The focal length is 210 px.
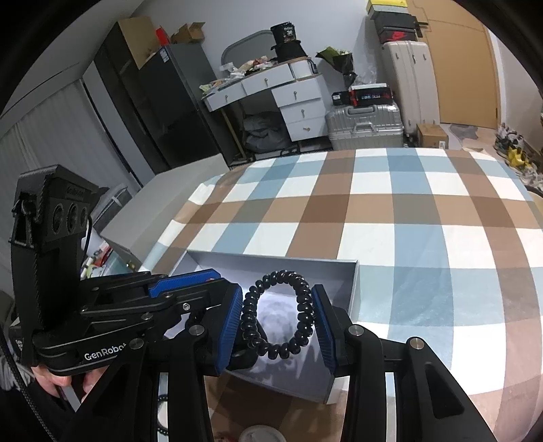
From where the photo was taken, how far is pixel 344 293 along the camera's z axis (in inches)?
6.59

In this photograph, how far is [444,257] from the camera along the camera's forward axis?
16.8 centimetres

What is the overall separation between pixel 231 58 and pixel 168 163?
1.454 meters

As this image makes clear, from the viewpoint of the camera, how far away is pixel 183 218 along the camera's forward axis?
42.8 centimetres

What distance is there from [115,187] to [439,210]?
6.451ft

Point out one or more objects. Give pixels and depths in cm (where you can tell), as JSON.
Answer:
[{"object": "grey cabinet", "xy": [162, 211], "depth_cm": 40.7}, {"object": "grey box", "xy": [272, 262], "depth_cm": 17.3}, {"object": "black toothed ring", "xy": [162, 413]}, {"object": "black spiral hair tie", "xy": [277, 320]}]

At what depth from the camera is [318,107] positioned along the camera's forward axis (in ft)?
4.181

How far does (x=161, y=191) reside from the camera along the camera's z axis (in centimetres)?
52.1

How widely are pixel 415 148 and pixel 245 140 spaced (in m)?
1.734

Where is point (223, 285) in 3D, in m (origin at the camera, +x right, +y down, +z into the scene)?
(-0.039, 0.036, 0.145)

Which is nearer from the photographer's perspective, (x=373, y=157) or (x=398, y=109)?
(x=373, y=157)

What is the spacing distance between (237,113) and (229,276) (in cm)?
208.4

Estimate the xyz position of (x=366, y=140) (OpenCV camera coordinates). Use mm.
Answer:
(531, -570, 1085)

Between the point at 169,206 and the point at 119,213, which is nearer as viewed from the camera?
the point at 169,206

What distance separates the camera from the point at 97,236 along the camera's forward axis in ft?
2.901

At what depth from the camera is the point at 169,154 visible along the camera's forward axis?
6.862 ft

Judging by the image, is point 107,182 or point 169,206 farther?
point 107,182

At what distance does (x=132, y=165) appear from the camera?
2405mm
